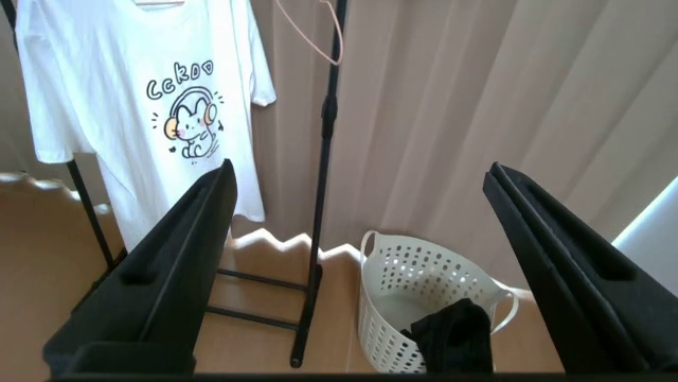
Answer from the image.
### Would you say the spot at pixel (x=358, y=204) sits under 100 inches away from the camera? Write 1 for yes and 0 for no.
1

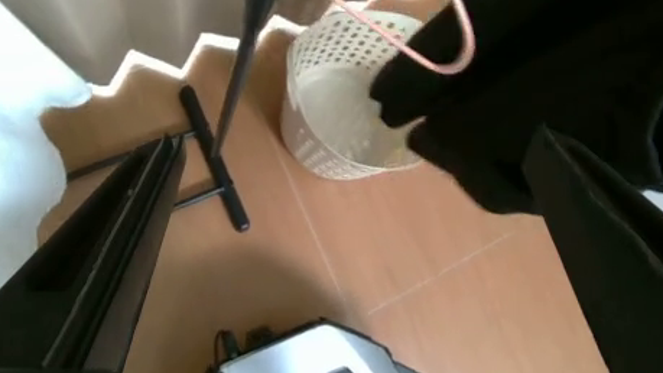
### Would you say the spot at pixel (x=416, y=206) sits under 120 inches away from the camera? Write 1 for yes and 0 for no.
1

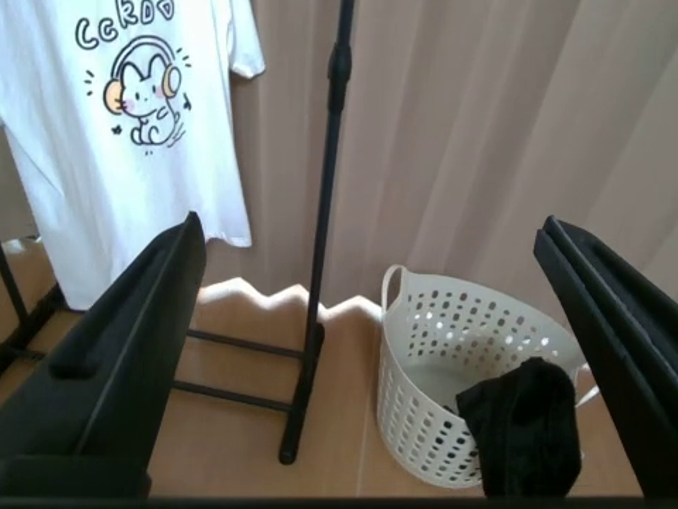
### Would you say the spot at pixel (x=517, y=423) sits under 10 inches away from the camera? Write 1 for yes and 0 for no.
0

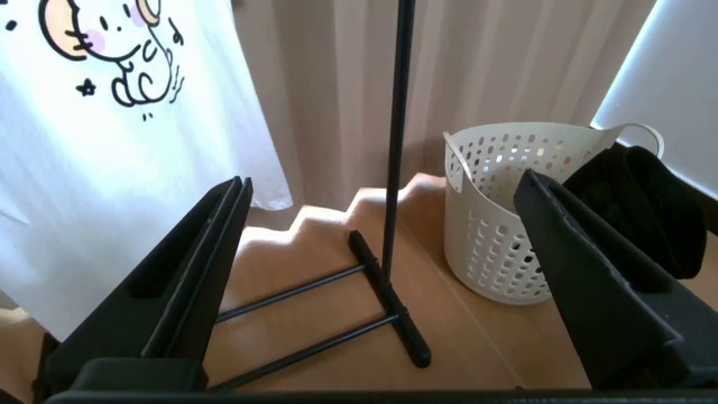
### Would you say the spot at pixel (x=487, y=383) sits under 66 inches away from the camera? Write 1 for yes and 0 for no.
1

